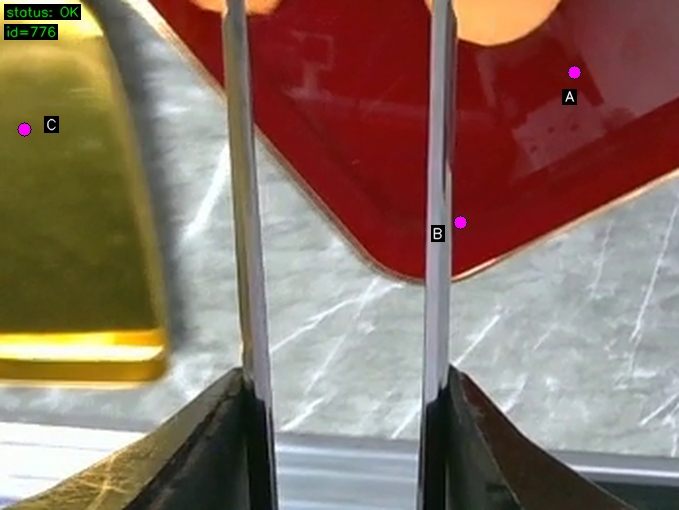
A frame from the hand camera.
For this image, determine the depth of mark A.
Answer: Its depth is about 24.5 centimetres.
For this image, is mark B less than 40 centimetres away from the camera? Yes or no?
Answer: Yes.
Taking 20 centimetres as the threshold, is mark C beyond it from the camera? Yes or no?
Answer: Yes.
